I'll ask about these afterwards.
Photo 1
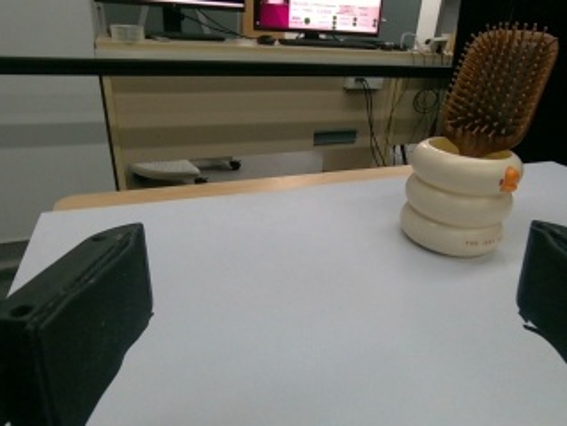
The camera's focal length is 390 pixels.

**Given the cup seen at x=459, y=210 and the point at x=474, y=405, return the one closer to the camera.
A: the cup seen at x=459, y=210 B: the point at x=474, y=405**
B: the point at x=474, y=405

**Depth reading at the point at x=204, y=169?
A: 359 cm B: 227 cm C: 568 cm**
B: 227 cm

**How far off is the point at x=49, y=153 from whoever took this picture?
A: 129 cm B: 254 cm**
A: 129 cm

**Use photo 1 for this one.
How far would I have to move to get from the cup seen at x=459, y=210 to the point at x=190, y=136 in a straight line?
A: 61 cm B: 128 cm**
B: 128 cm

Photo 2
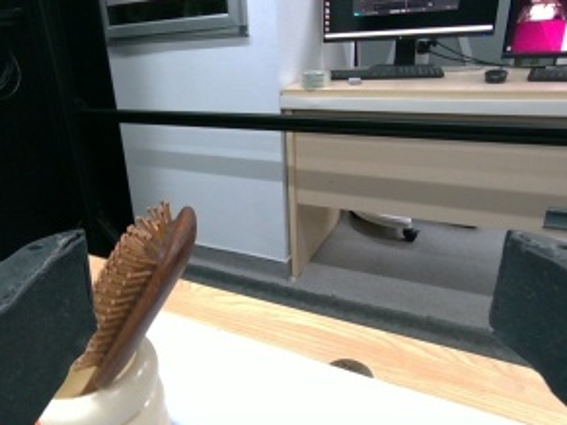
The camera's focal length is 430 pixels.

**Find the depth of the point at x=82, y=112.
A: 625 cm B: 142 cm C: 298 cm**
B: 142 cm

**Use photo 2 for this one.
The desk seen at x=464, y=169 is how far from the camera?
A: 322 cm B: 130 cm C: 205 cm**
B: 130 cm

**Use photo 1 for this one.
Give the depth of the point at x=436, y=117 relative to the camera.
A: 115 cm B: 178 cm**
B: 178 cm

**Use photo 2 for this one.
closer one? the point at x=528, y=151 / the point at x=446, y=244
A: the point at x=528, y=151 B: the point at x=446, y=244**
A: the point at x=528, y=151

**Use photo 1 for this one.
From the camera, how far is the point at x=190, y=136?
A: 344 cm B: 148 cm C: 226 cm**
B: 148 cm

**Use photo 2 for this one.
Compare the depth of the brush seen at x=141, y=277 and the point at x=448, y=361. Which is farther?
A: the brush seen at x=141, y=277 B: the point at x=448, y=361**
B: the point at x=448, y=361

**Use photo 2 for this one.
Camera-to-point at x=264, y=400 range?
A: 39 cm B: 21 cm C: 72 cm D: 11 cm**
A: 39 cm

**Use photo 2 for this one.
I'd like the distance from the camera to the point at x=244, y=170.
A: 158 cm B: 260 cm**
A: 158 cm

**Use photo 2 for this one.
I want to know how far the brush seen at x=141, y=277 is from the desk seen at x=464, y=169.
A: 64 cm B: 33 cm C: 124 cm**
C: 124 cm

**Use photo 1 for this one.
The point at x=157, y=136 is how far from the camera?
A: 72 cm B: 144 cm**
B: 144 cm

